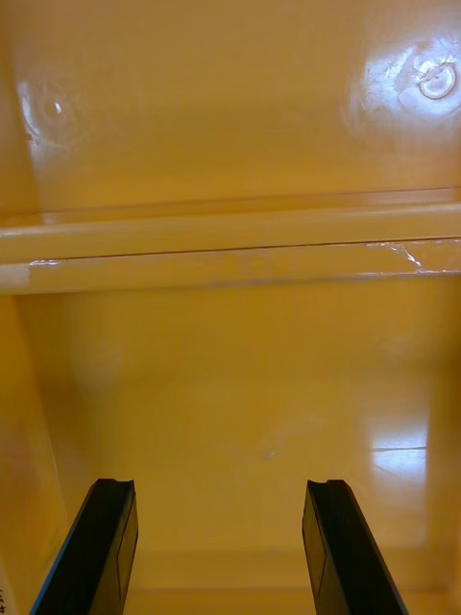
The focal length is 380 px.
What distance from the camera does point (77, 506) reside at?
0.945 feet

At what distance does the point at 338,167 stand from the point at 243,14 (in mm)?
93

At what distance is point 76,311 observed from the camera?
0.799 feet

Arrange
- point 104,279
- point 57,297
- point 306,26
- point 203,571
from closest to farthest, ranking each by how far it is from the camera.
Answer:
point 104,279 → point 306,26 → point 57,297 → point 203,571

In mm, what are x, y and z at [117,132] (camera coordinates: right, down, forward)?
(-59, -99, 212)

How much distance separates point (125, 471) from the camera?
27.9 cm

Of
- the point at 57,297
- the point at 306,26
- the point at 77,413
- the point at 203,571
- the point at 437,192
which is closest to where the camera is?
the point at 306,26

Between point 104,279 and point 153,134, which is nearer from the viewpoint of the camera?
point 104,279

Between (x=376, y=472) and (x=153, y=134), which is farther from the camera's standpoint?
(x=376, y=472)

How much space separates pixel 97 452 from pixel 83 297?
117mm

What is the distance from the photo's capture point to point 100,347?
25.0 centimetres

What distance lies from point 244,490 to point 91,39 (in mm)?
303

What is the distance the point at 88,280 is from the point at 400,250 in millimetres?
139

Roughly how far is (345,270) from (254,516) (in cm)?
21.5

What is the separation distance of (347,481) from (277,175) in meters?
0.219

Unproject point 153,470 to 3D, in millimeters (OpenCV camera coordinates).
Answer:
(-51, 120, 278)

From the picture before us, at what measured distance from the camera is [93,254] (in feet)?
0.553

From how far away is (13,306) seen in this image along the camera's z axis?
23.7 centimetres

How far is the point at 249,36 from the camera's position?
0.196 metres

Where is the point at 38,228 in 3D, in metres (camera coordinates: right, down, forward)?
(-0.082, -0.035, 0.168)

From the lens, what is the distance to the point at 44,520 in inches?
10.33

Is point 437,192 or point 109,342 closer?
point 437,192

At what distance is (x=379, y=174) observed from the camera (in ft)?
0.705
